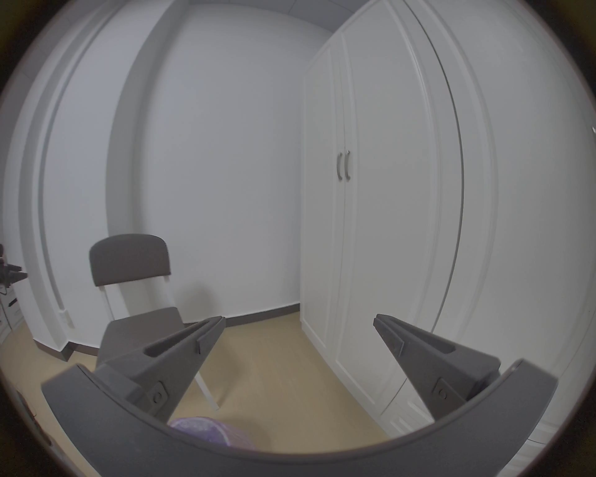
farther object (point (283, 177) | point (276, 305)):
point (276, 305)
depth of point (252, 282):
112.9 cm
point (158, 206) distance from lens:
78.4 cm
distance from camera to point (153, 203):
76.8 cm
distance camera to point (274, 317):
125.6 cm
camera range to point (228, 113):
83.8 cm
